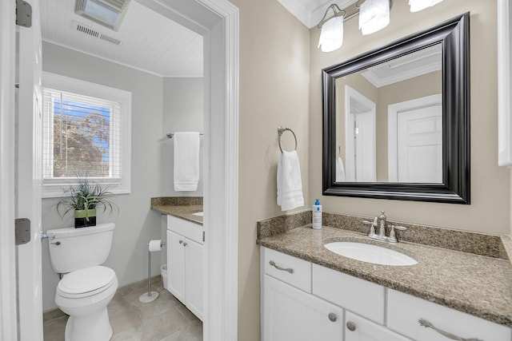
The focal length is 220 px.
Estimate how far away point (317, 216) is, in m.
1.52
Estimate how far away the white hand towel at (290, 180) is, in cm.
137.6
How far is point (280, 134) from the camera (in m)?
1.45
